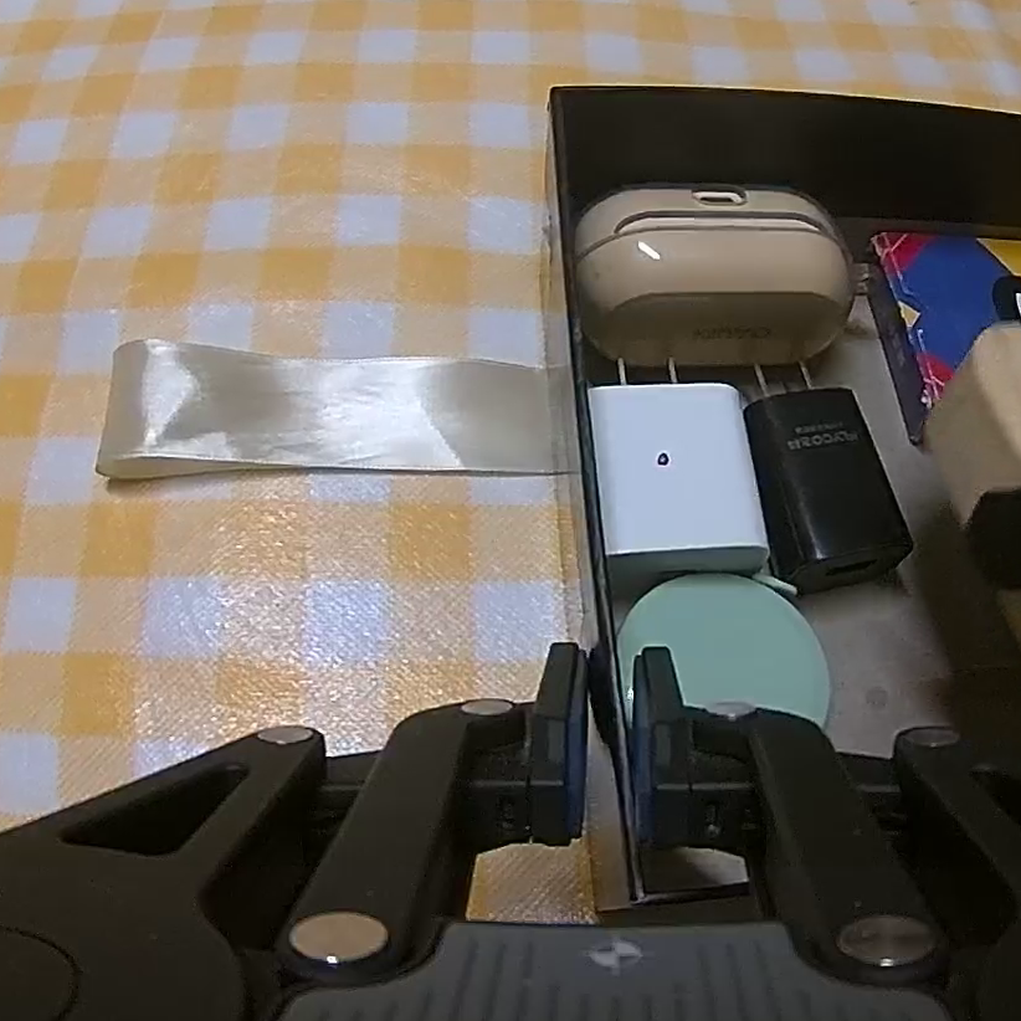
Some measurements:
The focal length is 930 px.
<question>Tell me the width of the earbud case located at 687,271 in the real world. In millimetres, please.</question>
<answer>roughly 46 mm</answer>
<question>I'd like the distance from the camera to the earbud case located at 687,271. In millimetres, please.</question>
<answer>That's 218 mm.</answer>
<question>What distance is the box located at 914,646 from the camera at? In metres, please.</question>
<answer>I'd say 0.219 m.</answer>
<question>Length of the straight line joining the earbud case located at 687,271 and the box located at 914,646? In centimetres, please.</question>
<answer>10.8 cm or so.</answer>
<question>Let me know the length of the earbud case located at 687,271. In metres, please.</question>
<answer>Estimated 0.069 m.</answer>
